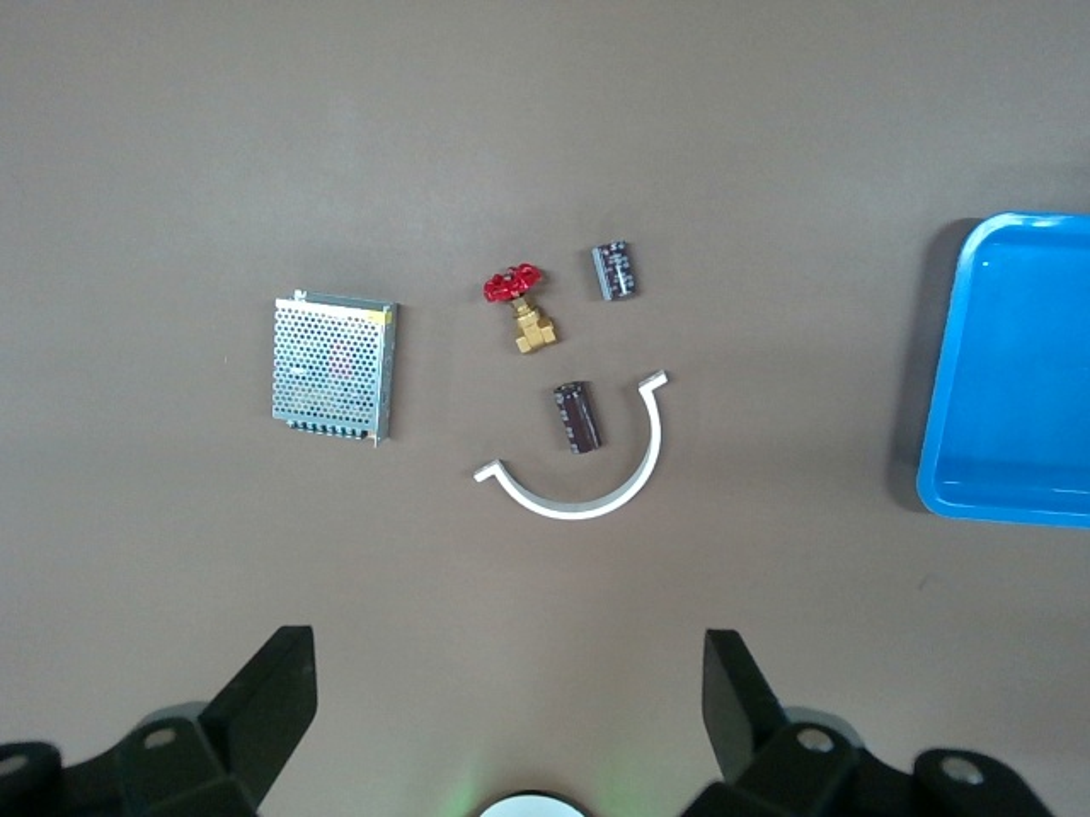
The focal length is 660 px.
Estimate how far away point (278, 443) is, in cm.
64.6
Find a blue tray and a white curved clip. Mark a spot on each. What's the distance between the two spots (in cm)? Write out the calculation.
Blue tray: at (1005, 458), depth: about 60.1 cm
White curved clip: at (535, 502), depth: about 62.2 cm
Gap across the image: about 43.4 cm
Depth gap = 62.2 - 60.1 = 2.1 cm
Total distance = sqrt(gap across the image^2 + depth gap^2) = sqrt(43.4^2 + 2.1^2) = 43.5 cm
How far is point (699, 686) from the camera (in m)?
0.674
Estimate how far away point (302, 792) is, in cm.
73.4
